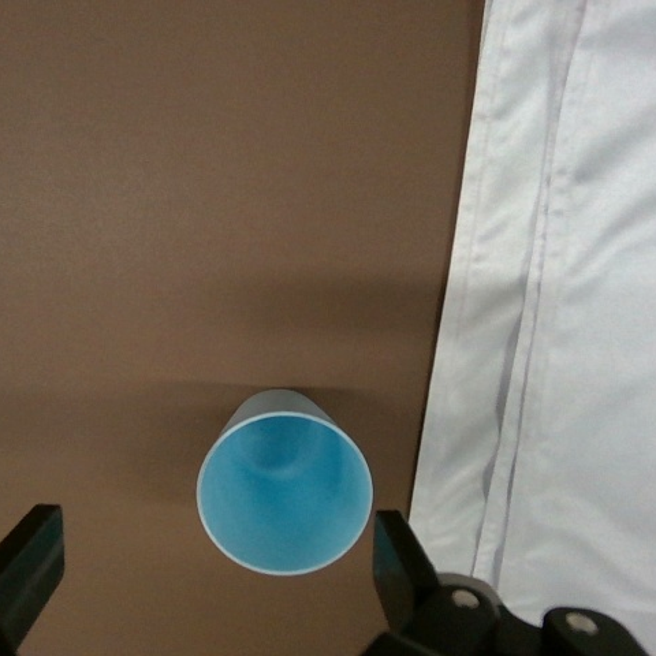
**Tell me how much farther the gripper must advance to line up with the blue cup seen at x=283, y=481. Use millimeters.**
Around 141 millimeters forward.

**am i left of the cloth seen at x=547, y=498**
yes

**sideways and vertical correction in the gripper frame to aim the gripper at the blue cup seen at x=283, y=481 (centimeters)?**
It's 2.8 centimeters to the right and 3.6 centimeters down.

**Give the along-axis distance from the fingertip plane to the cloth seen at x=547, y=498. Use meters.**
That'd be 0.145 meters.

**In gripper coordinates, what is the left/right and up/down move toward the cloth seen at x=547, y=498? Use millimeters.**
To center the cloth seen at x=547, y=498 on the tool axis, the gripper moves 185 millimeters to the right and 48 millimeters down.

